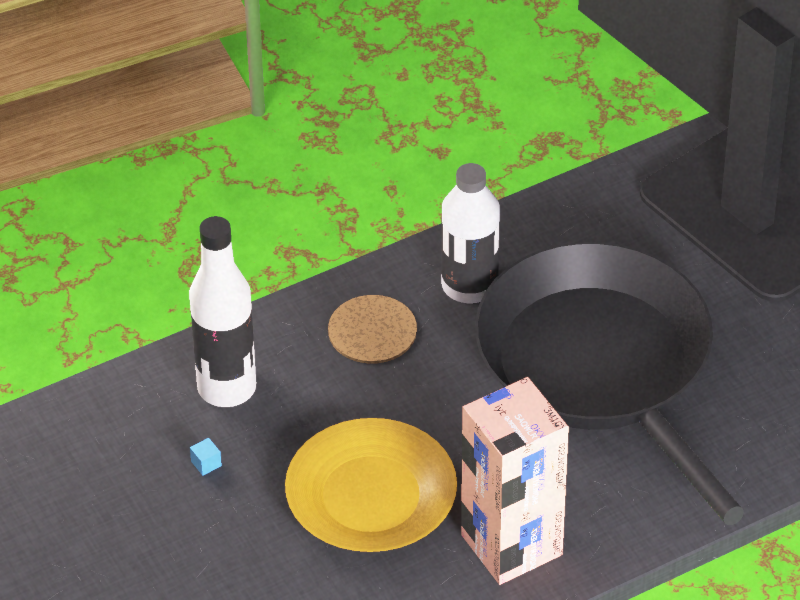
If I'm looking through this camera, how far away is the bottle @ <221, 321>?
3.14m

Distance between the box @ <513, 480> and the bottle @ <221, 321> please
0.36m

How far is the cube @ <205, 456> from me, looking through this camera?
3.16m

Range to the box @ <513, 480>?
2.97m

The point at <540, 512> is less than 7m from camera, true?
yes

